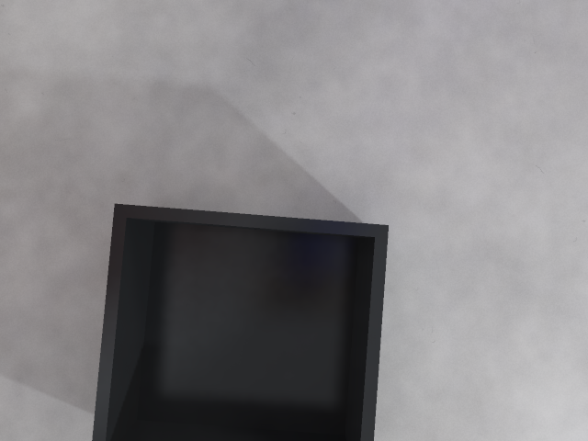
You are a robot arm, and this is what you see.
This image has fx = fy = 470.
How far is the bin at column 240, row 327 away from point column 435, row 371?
12.4cm

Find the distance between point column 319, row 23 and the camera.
30.0cm

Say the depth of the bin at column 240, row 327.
28.8cm

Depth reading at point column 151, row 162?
29.5cm

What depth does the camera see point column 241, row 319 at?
28.9cm

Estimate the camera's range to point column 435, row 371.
29.2cm

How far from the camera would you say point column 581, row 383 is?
29.4cm

